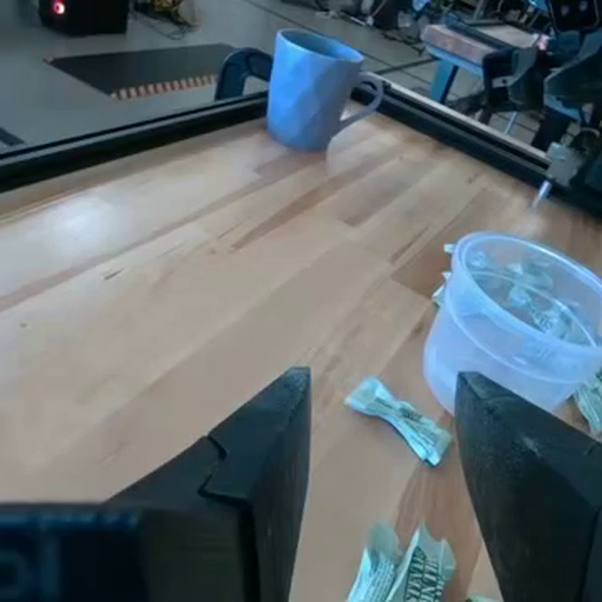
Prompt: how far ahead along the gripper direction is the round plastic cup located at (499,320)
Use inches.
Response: 7 inches ahead.

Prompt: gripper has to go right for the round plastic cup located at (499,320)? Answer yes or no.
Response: Yes

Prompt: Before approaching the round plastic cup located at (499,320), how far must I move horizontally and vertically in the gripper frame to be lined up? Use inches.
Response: It's 3 inches to the right and 2 inches down in the gripper's frame.

